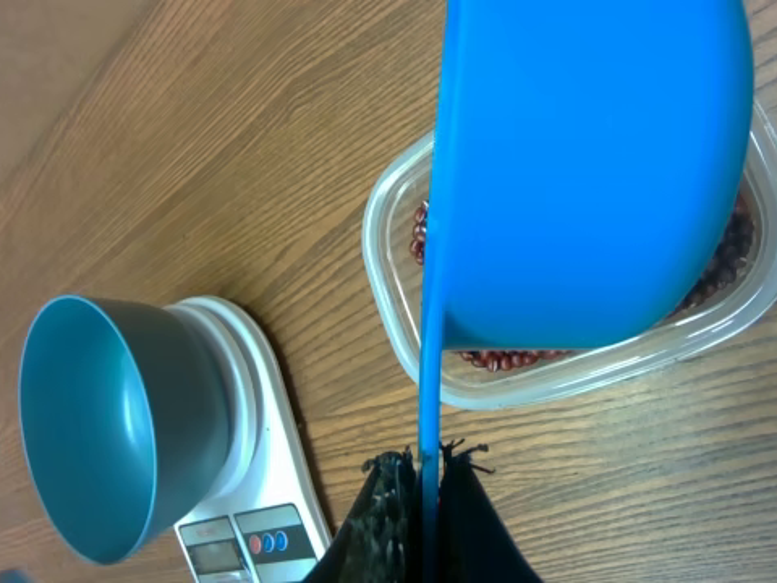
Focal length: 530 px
The left-right offset of the scale at (253, 533) with respect to the end effector is 13.1 cm to the left.
To bring the jaws onto the scale at (253, 533) vertically in the wrist view, the gripper should travel 23.8 cm down.
The gripper's remaining advance to be level with the scale at (253, 533) is 19.1 cm.
